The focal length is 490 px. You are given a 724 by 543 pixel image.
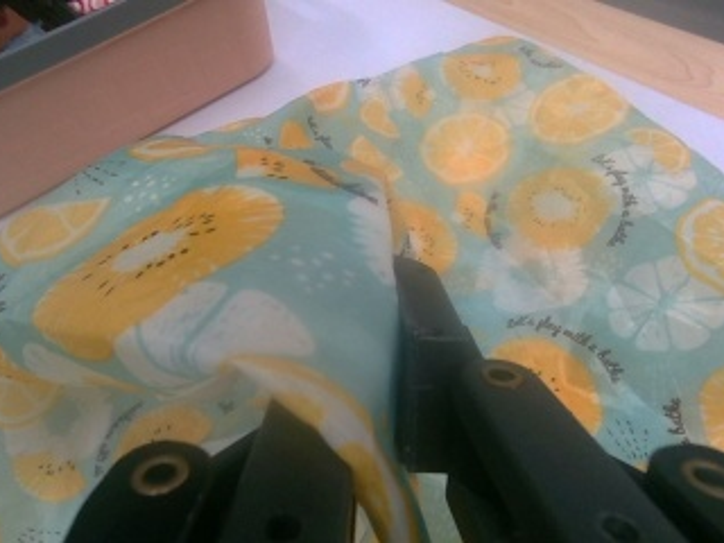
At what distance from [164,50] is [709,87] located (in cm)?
34.8

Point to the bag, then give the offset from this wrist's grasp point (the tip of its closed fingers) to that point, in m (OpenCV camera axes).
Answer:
(197, 261), offset (-0.032, -0.008, -0.026)

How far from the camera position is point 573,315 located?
220 millimetres

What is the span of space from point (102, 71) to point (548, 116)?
258 mm

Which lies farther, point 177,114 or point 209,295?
point 177,114

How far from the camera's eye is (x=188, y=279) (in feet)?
0.276

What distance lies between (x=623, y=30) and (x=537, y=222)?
0.228 meters

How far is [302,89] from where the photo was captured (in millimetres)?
345

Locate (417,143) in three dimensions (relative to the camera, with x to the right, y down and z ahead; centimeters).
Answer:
(3.1, -7.3, 28.2)

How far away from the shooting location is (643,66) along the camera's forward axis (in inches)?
13.61

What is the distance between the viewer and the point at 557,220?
244mm

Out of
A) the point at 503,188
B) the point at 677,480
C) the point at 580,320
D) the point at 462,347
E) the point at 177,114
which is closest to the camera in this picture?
the point at 677,480

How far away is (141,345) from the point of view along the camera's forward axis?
0.265 ft

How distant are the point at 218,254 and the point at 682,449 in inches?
2.89

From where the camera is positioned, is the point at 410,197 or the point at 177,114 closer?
the point at 410,197

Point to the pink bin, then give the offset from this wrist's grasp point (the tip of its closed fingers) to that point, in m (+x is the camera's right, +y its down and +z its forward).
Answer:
[84, 125], offset (-0.176, -0.098, 0.184)

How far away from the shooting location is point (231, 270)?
0.083 metres

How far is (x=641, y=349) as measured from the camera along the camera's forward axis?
20.5 cm

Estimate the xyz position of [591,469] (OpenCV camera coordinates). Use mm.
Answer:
(25, 22, 55)
